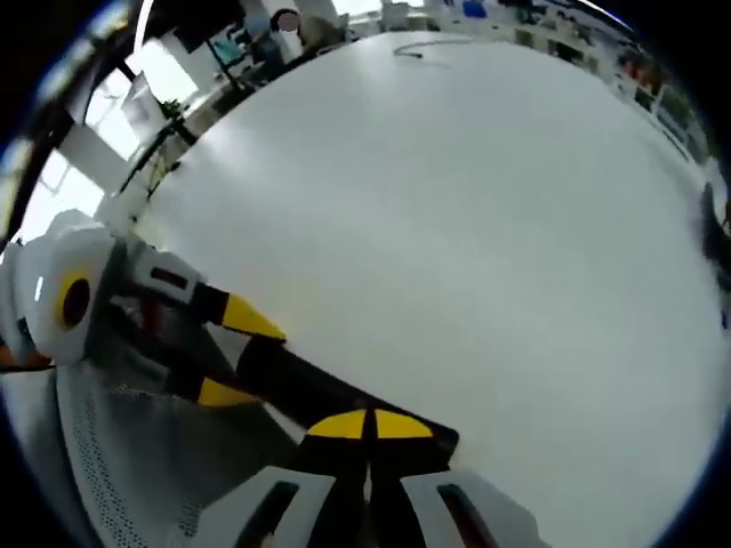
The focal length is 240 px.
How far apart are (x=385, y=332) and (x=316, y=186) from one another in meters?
0.159

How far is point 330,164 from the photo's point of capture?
0.742ft

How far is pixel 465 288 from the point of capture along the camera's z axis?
5.83 inches

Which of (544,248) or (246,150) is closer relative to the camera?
(544,248)

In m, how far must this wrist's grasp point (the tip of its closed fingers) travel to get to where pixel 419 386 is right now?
0.021

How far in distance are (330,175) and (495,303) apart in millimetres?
190

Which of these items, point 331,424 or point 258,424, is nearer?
point 331,424

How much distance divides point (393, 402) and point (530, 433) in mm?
92

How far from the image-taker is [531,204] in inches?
6.08

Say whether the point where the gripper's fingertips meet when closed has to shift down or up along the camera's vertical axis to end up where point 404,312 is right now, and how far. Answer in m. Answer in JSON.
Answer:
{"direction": "up", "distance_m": 0.044}

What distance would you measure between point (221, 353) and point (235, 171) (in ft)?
0.872

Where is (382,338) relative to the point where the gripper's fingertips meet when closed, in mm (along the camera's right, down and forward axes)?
(-2, -27, 24)

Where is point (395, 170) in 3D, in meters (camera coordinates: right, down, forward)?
(0.026, -0.114, 0.200)

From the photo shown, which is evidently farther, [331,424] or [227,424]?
[227,424]

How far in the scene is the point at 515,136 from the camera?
18.4 cm

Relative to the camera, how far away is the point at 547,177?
15.8 centimetres

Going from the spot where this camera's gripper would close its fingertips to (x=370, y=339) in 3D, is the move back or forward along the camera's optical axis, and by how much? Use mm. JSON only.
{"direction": "forward", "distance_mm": 25}

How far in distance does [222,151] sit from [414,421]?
0.516m

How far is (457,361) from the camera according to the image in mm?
134

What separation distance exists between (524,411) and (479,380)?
0.038 m

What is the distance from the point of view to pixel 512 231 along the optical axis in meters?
0.152

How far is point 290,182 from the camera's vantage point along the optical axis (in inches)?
9.19

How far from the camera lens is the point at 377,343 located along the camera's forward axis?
0.495 feet

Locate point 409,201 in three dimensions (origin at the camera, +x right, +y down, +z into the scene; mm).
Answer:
(34, -75, 183)

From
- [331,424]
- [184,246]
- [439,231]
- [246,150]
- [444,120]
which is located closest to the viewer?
[331,424]

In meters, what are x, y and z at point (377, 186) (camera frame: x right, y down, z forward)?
(0.009, -0.095, 0.198)

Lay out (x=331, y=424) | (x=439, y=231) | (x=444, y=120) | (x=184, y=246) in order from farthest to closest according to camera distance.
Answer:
(x=184, y=246) → (x=444, y=120) → (x=439, y=231) → (x=331, y=424)
